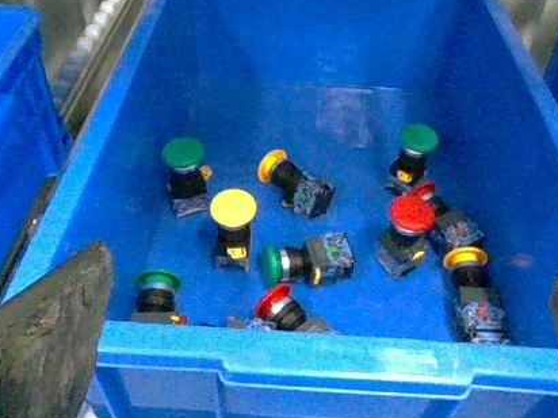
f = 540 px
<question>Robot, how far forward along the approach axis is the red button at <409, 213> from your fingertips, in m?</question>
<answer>0.303</answer>
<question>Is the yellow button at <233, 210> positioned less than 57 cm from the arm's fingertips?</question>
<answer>yes</answer>
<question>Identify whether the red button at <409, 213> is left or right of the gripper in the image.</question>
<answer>right</answer>
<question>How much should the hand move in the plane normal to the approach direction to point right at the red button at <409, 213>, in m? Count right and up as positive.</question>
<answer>0.102, -0.212</answer>
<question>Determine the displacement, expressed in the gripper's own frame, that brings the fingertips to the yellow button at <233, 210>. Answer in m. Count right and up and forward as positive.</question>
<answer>-0.051, -0.207, 0.300</answer>
